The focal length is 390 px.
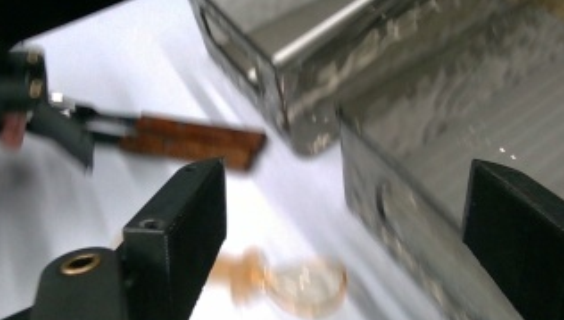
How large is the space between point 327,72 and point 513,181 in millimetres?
136

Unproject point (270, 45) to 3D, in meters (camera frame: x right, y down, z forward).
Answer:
(-0.009, -0.096, 0.327)

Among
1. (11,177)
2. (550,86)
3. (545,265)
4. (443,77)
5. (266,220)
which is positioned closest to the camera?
(545,265)

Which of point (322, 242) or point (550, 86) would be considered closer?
point (322, 242)

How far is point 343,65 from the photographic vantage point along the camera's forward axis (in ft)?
0.677

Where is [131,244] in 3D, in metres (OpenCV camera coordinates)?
(-0.026, 0.014, 0.068)

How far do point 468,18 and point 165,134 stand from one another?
21.7 cm

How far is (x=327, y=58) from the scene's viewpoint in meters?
0.197

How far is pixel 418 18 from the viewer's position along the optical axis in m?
0.215

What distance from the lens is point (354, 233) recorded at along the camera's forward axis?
215 mm

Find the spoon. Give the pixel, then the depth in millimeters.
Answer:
[293,285], 203 millimeters

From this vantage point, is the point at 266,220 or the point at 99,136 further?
the point at 99,136

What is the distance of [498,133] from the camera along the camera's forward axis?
0.779ft

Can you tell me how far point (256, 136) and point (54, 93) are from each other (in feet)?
0.626

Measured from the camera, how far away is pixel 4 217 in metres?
0.263

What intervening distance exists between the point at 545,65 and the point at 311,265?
8.72 inches

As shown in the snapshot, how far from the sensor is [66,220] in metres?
0.254

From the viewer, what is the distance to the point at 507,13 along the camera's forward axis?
0.198 m
